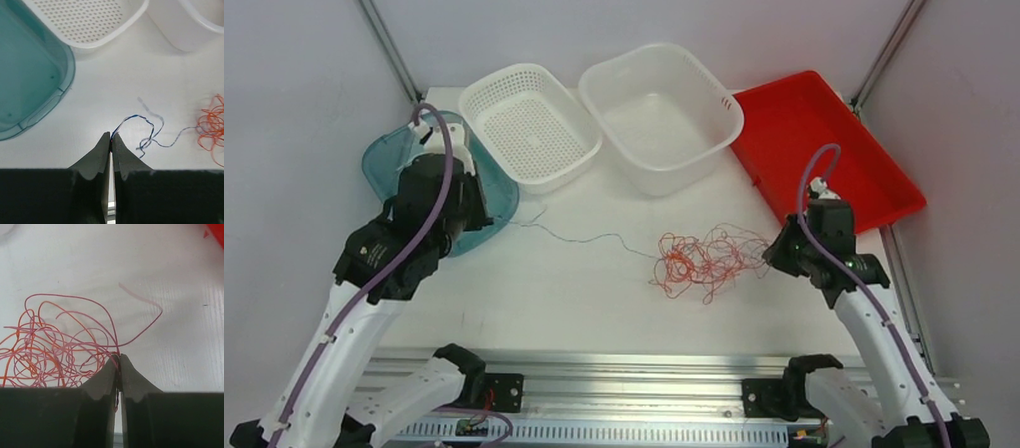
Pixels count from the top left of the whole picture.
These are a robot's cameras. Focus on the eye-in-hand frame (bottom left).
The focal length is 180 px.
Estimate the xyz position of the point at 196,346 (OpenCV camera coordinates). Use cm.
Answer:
(11.5, 1.3, 24.3)

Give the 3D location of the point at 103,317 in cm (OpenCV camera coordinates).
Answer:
(-1.2, -3.0, 28.5)

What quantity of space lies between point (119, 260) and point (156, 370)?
16.9cm

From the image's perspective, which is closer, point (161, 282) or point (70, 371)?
point (161, 282)

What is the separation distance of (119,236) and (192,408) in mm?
274

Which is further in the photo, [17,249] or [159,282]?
[17,249]

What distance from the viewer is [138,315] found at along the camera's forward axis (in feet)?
0.871

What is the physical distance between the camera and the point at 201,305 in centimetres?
23.3

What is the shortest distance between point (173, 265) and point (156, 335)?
0.096m

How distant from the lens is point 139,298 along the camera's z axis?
261 mm

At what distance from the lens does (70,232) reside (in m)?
0.285

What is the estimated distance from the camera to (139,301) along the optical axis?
0.262 m

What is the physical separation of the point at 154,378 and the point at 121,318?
0.337ft

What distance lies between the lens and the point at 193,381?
0.251 metres

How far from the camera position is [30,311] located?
1.110 feet

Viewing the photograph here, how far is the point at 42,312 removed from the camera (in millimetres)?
329

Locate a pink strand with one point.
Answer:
(143, 331)

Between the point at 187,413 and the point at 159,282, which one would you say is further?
the point at 159,282
